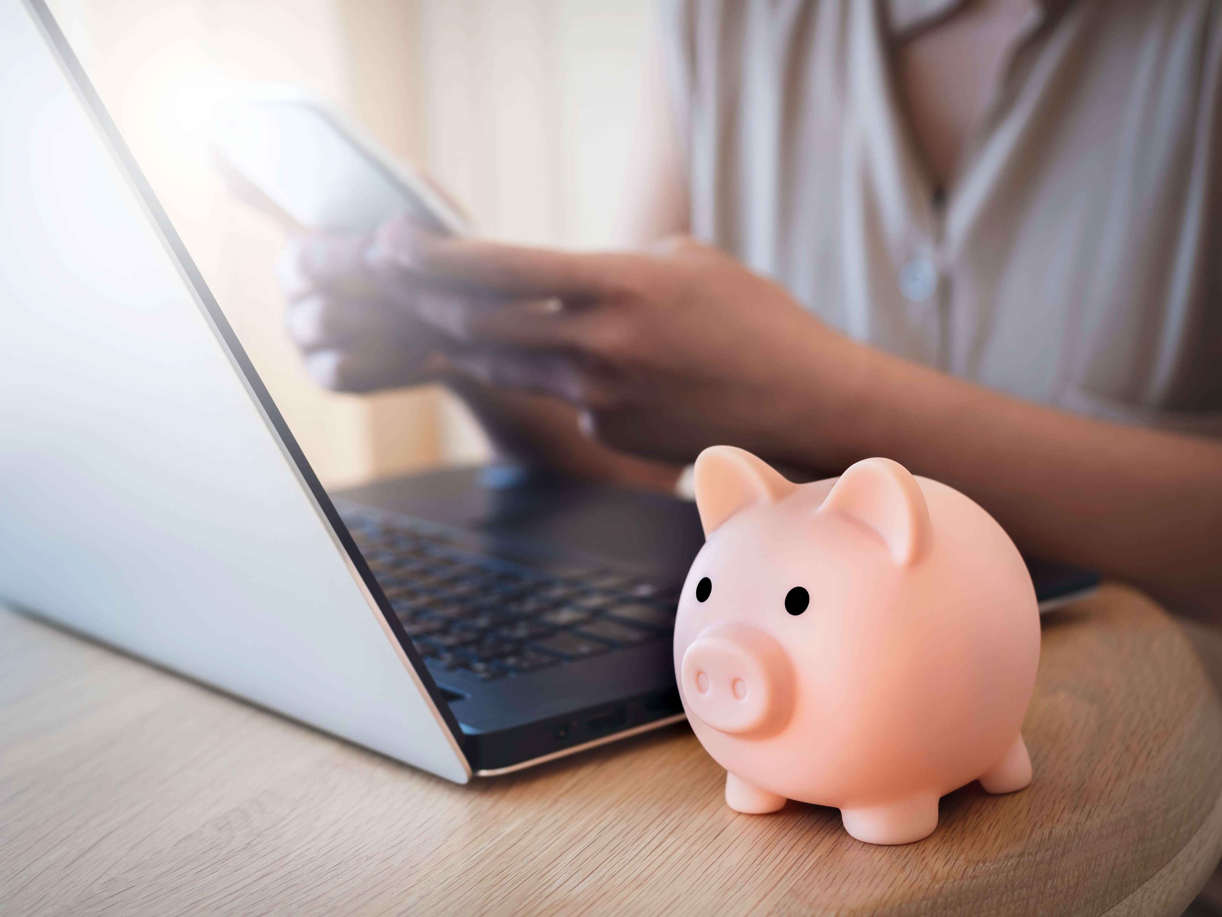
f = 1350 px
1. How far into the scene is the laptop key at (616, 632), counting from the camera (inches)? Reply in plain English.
Roughly 14.7 inches from the viewpoint.
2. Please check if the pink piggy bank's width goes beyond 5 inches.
no
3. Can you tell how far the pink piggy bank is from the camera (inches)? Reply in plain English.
Roughly 10.8 inches from the viewpoint.
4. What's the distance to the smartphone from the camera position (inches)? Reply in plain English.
The depth is 19.0 inches.
